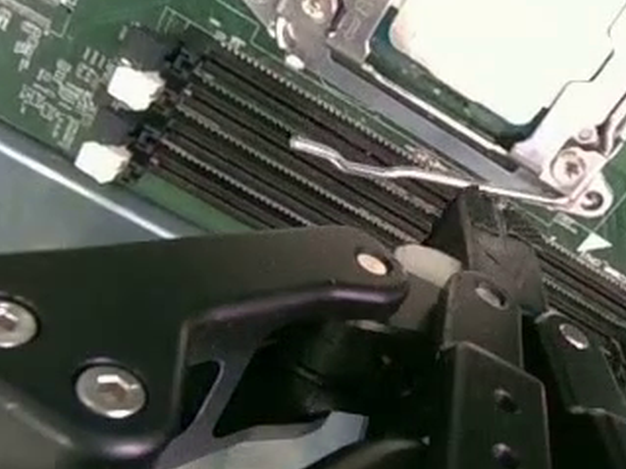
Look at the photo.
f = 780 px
Q: I want the one farther from the camera, the surface at (x=260, y=150) or the surface at (x=593, y=364).
A: the surface at (x=260, y=150)
Q: Give me the range from the camera to the surface at (x=501, y=387). (in centimeters)
A: 9.2cm
Q: how far away is the surface at (x=146, y=269) from the camera in this shot
(in centimeters)
A: 9.0cm
Q: Is the surface at (x=75, y=418) set back farther from the camera than the surface at (x=152, y=71)? (yes/no)
A: no
Q: Distance of the surface at (x=485, y=309) from the lens in centimeters?
A: 11.4cm
Q: Straight-line distance, the surface at (x=593, y=364) to the surface at (x=260, y=150) in centimeters?
A: 10.6cm
